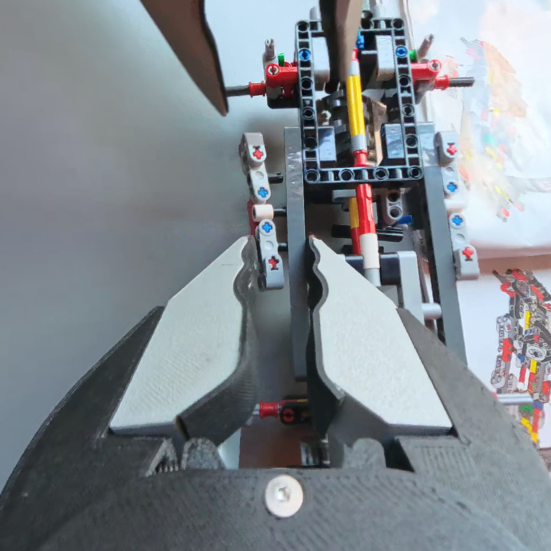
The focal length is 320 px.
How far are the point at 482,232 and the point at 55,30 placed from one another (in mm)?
267

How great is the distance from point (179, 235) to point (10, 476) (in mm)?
126

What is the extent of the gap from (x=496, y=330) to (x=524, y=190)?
97 mm

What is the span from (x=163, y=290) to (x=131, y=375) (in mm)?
97

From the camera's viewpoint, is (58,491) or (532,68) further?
(532,68)

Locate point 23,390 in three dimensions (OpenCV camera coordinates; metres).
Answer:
(-0.111, 0.051, 0.145)

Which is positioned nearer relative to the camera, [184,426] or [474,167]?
[184,426]

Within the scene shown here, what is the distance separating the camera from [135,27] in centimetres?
18.7

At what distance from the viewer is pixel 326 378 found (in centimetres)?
7.3

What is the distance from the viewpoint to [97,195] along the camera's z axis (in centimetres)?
16.7

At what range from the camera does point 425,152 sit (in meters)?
0.15

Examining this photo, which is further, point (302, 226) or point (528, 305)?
point (528, 305)

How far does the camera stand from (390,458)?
0.06 m

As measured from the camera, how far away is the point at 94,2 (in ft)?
0.60

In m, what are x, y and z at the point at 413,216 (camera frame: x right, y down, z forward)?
(0.069, -0.029, 0.158)

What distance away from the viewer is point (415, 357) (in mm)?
79

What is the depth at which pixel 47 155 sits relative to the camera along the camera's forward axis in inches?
6.43

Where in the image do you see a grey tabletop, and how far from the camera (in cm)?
(23,181), 15.9 cm
